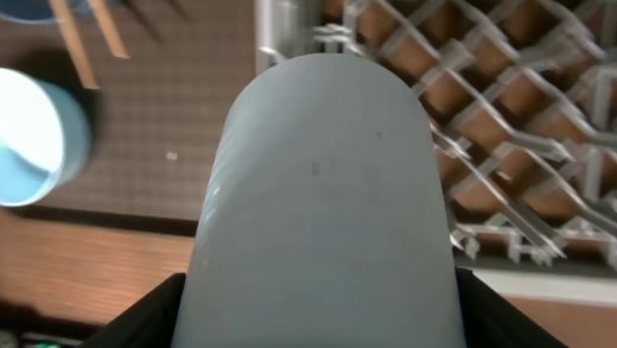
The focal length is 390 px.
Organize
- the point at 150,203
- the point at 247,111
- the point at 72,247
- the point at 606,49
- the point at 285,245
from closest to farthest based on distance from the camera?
the point at 285,245 → the point at 247,111 → the point at 606,49 → the point at 150,203 → the point at 72,247

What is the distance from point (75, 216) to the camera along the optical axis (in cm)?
38.5

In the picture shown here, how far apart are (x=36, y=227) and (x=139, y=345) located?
41.6 cm

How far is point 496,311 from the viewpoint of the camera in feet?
0.238

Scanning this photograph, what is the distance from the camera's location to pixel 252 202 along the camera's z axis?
82 millimetres

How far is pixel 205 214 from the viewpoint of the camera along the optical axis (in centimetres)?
9.2

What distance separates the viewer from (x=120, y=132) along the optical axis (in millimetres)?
357

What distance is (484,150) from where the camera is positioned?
29.0cm

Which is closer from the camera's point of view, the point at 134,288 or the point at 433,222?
the point at 433,222

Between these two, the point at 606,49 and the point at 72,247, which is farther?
the point at 72,247

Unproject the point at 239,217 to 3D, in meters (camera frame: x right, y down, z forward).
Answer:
(-0.015, 0.009, 0.081)

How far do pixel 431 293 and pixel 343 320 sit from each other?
0.020 m

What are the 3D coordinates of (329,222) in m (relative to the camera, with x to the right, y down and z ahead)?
(0.004, 0.009, 0.075)

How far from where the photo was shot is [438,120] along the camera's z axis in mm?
299

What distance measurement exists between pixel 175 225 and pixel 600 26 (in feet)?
1.205

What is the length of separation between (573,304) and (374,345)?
320mm

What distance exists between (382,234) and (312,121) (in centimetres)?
3.2

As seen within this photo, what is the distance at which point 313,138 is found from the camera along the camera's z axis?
0.287 ft

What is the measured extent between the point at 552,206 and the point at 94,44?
40.6cm

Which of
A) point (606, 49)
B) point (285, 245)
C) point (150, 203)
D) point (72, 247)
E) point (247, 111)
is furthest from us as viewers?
point (72, 247)

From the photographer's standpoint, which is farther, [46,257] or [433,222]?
[46,257]

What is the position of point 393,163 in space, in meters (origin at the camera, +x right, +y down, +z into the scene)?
(0.019, -0.002, 0.087)

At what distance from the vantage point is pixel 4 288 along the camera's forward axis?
427 millimetres
